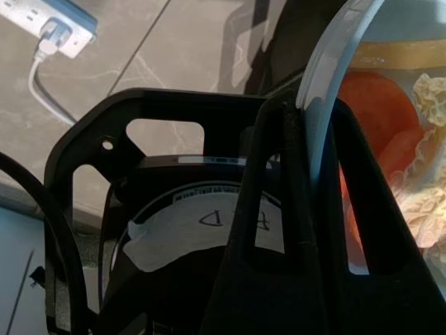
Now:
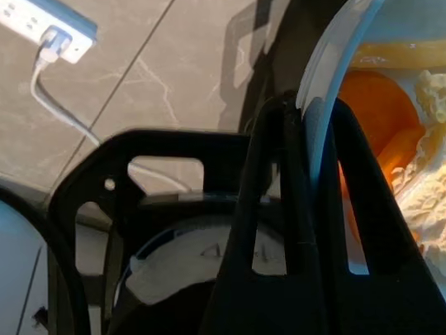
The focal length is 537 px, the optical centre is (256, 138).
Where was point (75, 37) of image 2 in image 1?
[75, 30]
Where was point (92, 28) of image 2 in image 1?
[92, 22]
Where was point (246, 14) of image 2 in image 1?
[245, 10]
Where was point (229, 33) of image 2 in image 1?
[228, 29]
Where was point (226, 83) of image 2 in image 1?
[224, 82]
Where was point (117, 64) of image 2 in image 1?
[116, 60]
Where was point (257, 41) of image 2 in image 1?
[255, 38]
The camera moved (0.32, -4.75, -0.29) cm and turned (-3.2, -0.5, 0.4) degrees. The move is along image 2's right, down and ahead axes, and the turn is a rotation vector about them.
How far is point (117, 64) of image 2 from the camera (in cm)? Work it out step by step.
In image 1: (116, 60)
Lens distortion: small
Without the rotation = (116, 60) rotated by (3.2, 0.5, -0.4) degrees = (119, 30)
Shift in y = 30 − 64 = -34 px
Pixels from centre = 30 − 138 = -108 px
Depth = (focal length × move down − pixels from centre × move ahead) ÷ shift = (537 × (-4.75) − (-108) × (-0.29)) ÷ (-34) = (-2550.75 − 31.32) ÷ (-34) = -2582.07 ÷ (-34) = 75.9 cm
